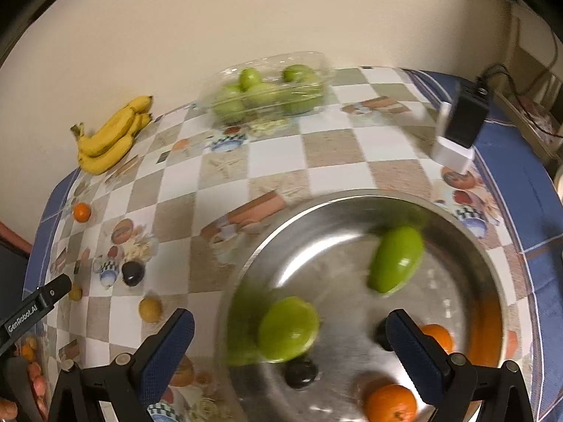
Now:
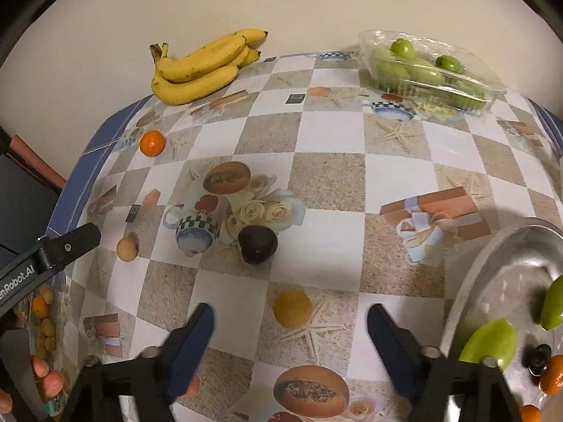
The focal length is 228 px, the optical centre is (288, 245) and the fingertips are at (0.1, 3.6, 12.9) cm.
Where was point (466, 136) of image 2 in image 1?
[294, 139]
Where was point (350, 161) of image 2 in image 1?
[187, 200]
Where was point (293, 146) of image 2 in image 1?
[156, 199]
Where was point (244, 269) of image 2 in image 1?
[131, 291]
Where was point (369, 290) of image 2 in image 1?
[194, 291]
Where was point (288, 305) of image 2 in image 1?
[145, 310]
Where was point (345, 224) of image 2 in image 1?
[179, 248]
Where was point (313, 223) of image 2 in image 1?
[162, 252]
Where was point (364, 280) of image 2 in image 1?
[190, 285]
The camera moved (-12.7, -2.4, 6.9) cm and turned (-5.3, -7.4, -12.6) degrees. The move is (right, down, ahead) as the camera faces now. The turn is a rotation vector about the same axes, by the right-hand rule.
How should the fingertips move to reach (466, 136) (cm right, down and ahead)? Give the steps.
Same point in image 1: (294, 139)
Lens distortion: too large to triangulate
Depth ~ 17.0 cm
Right of the camera ~ 19.4 cm
Down from the camera ~ -11.9 cm
From the fingertips = (right, down, depth) - fingertips = (19.4, -11.9, 17.0) - (0.1, 3.6, 12.9) = (19.3, -15.5, 4.1) cm
Between the fingers? no
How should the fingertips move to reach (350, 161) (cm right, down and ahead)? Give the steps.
Same point in image 1: (187, 200)
Lens distortion: too large to triangulate
Depth ~ 18.6 cm
Right of the camera ~ 5.5 cm
Down from the camera ~ -7.4 cm
From the fingertips = (right, down, depth) - fingertips = (5.5, -7.4, 18.6) - (0.1, 3.6, 12.9) = (5.4, -11.0, 5.7) cm
Between the fingers? no
